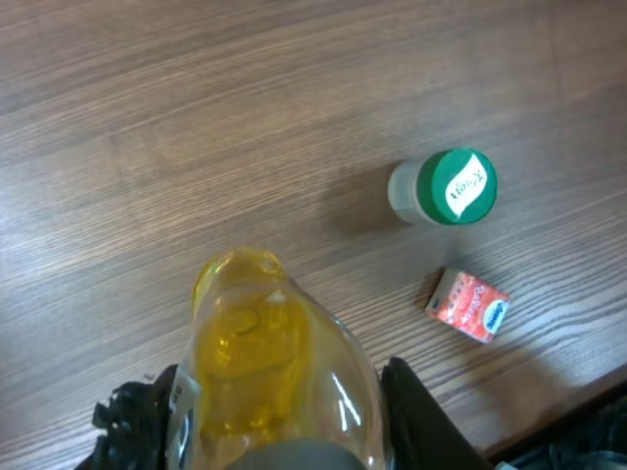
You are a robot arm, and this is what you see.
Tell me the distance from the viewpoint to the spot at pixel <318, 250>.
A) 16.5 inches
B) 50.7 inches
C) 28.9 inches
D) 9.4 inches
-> A
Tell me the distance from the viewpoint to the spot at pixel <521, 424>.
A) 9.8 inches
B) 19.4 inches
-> B
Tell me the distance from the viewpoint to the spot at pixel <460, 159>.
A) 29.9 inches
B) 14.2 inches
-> B
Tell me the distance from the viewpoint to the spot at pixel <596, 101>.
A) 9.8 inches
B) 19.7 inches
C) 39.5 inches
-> B
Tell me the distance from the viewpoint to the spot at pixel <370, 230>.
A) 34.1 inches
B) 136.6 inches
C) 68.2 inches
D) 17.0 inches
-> D
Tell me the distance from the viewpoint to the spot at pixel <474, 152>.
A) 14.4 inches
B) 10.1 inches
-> A
